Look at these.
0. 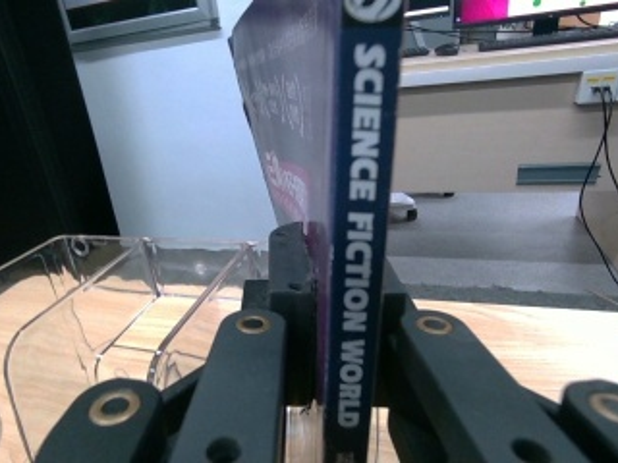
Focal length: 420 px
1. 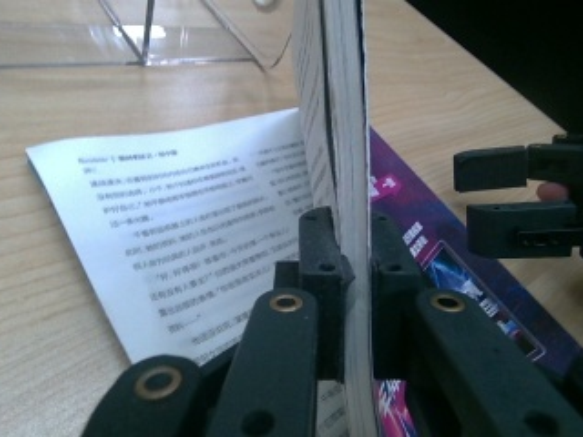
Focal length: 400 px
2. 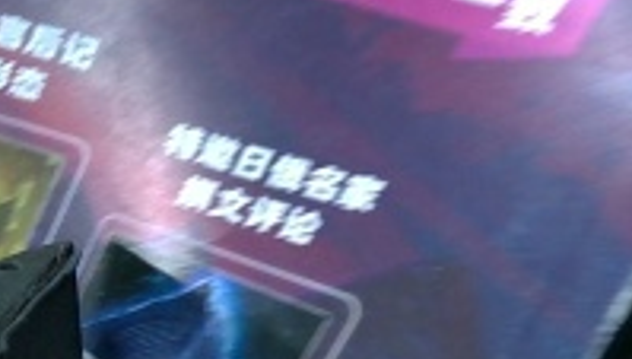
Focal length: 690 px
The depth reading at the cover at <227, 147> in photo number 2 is 9.3 centimeters.
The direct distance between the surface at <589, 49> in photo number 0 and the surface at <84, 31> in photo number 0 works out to 164.7 centimeters.
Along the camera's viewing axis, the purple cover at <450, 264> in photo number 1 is 20.2 centimeters out.
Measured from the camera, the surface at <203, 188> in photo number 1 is 18.2 centimeters away.
